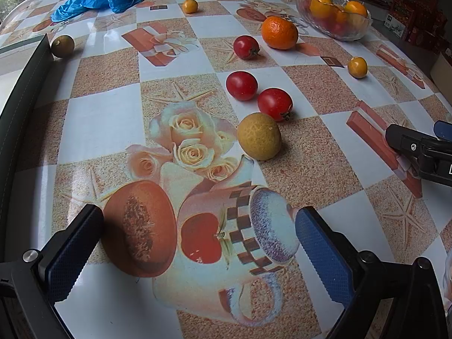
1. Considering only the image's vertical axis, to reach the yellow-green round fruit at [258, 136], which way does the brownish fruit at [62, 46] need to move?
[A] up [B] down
[B]
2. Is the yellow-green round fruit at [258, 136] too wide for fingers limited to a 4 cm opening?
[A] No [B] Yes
[A]
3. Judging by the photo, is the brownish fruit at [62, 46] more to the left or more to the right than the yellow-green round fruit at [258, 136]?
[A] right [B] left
[B]
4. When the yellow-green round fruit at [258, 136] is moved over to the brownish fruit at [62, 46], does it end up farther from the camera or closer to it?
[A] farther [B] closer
[A]
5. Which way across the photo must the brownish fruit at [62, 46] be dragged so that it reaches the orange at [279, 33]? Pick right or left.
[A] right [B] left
[A]
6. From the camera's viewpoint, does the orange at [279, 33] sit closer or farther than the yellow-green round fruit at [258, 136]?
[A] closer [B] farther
[B]
